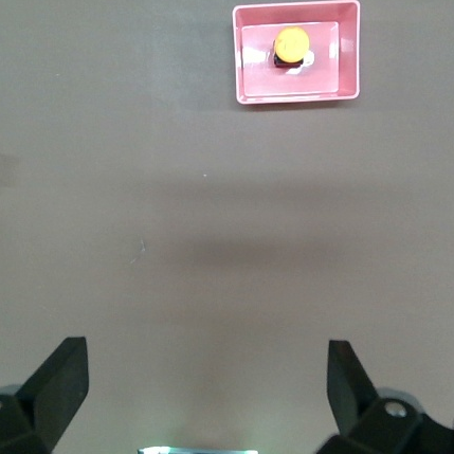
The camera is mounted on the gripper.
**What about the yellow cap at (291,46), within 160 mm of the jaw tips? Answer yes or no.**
no

